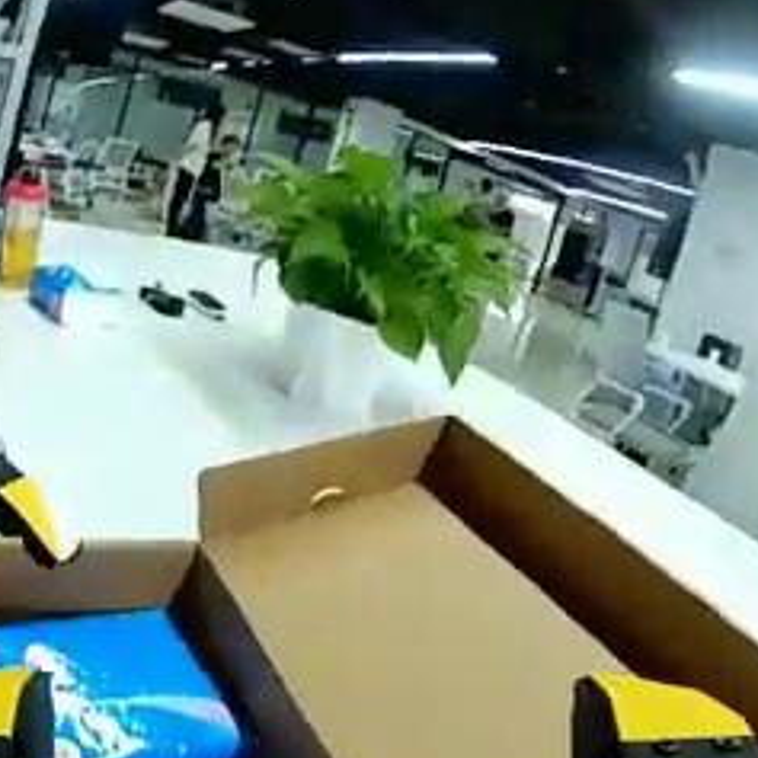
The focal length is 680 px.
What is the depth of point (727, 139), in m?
4.117
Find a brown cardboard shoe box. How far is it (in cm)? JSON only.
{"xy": [394, 602], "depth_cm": 29.9}
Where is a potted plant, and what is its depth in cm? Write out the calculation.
Position in the image: (385, 260)
Endpoints: (356, 147), (410, 361)
Apparent size = √((410 - 356)² + (361 - 147)²) = 221 px
Real size ≈ 25.9 cm
Depth = focal length · real size / apparent size = 680 · 25.9 / 221 = 79.7 cm
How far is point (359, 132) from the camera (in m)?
5.385
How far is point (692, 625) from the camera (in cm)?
23.9
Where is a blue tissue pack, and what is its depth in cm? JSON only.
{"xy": [145, 724], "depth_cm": 24.5}
